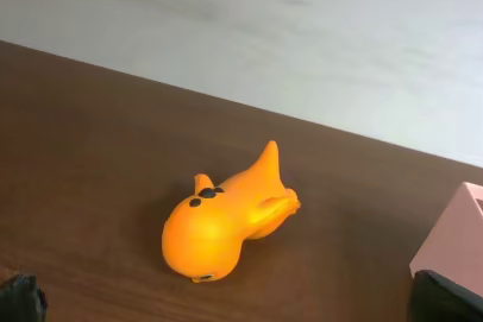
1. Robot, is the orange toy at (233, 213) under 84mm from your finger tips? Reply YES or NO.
NO.
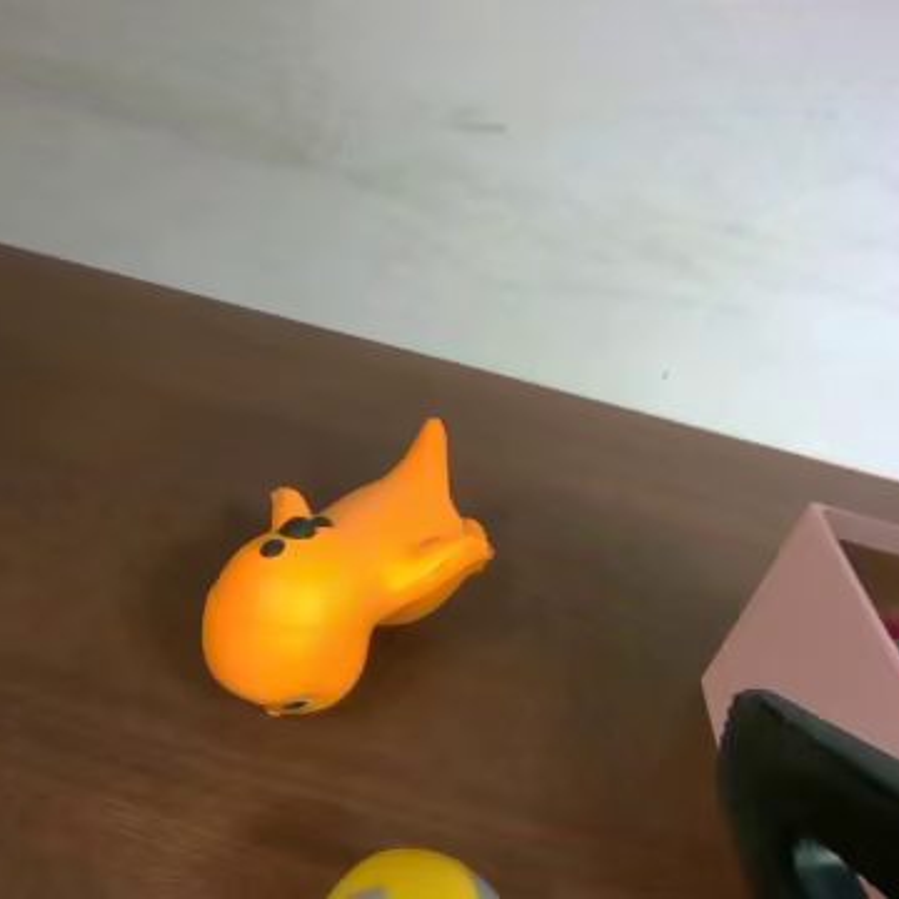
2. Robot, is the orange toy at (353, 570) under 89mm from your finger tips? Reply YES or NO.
NO.
